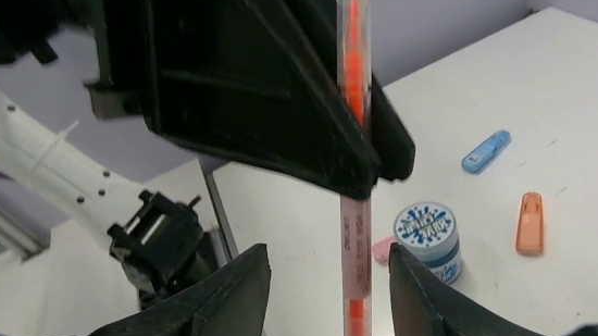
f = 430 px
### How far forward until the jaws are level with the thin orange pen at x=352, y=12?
44 millimeters

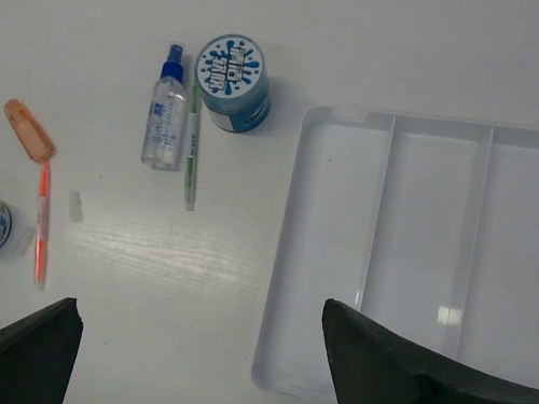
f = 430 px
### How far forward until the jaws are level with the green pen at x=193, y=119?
315 millimeters

